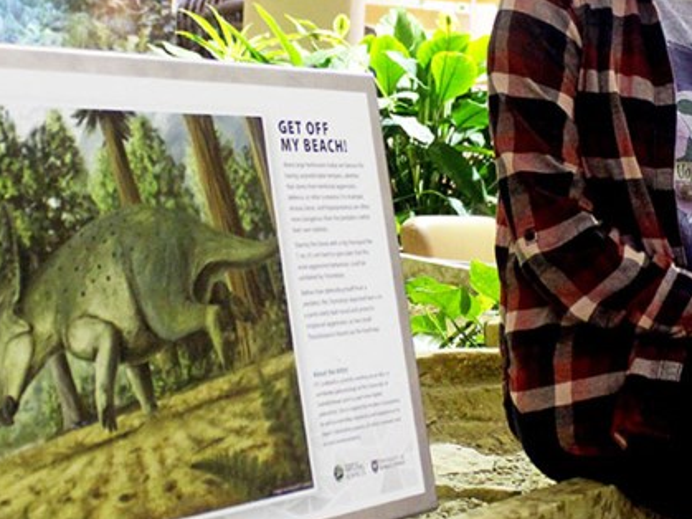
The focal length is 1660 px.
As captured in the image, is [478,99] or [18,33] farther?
[18,33]

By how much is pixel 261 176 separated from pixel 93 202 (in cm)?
22

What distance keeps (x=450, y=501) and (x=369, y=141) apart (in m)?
0.94

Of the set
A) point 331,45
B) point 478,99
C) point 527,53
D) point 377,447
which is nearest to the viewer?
point 377,447

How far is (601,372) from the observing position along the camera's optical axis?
217 centimetres

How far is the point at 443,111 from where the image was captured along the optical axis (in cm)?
529

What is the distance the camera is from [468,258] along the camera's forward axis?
4.37 m

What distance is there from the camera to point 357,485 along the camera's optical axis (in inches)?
63.8

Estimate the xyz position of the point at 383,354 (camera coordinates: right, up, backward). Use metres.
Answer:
(0.04, -0.10, -1.69)

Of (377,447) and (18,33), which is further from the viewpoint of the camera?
(18,33)

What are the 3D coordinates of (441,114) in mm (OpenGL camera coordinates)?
(307, 463, -5291)

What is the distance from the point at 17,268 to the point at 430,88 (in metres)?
3.98

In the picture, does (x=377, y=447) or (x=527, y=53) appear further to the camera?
(x=527, y=53)

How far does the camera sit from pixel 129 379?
1455 mm

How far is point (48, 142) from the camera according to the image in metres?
1.40

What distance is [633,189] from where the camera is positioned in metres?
2.17

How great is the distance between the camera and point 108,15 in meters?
11.6

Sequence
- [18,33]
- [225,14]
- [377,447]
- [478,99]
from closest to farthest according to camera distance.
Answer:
[377,447] < [478,99] < [18,33] < [225,14]

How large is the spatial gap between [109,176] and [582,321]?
2.87 ft

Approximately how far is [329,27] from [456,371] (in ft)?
21.6

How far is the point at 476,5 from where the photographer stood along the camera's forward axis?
68.0 feet

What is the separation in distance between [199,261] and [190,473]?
20 centimetres

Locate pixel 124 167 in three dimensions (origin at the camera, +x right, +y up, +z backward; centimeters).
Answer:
(-20, 8, -147)
